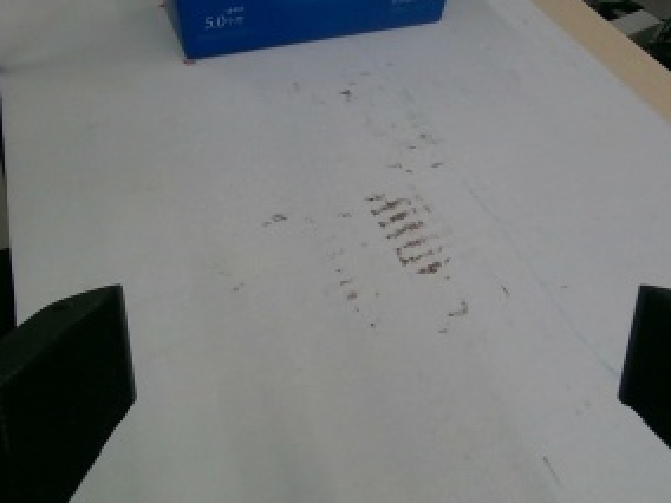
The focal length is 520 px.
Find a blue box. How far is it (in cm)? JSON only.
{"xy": [227, 20], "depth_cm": 41.5}
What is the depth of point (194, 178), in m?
0.36
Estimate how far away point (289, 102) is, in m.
0.41
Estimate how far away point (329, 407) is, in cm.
26.9
